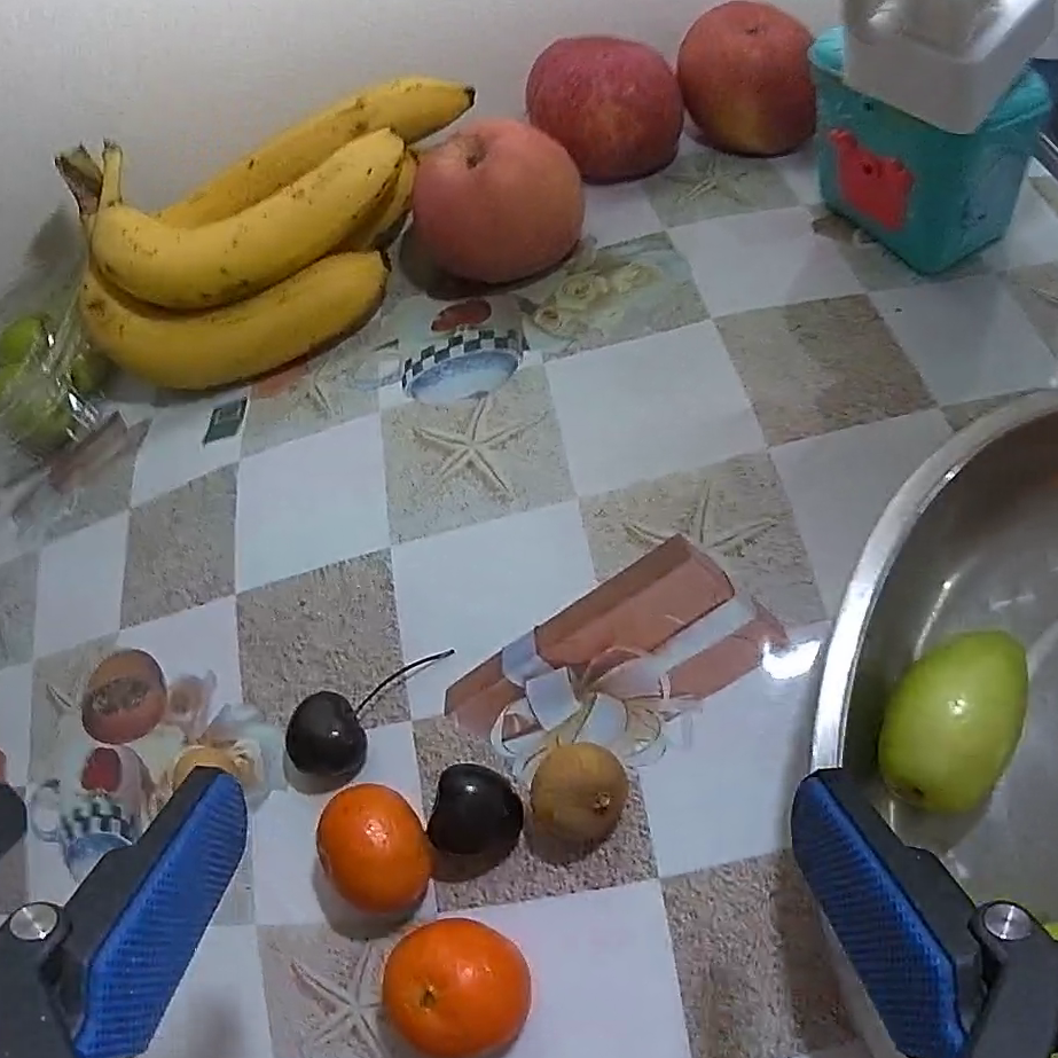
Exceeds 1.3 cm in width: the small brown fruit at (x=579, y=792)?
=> Yes
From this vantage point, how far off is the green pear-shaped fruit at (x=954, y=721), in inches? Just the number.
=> 5.7
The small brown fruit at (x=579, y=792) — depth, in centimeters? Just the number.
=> 17.6
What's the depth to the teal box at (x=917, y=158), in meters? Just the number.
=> 0.188
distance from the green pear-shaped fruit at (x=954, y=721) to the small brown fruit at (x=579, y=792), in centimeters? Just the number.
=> 9.8
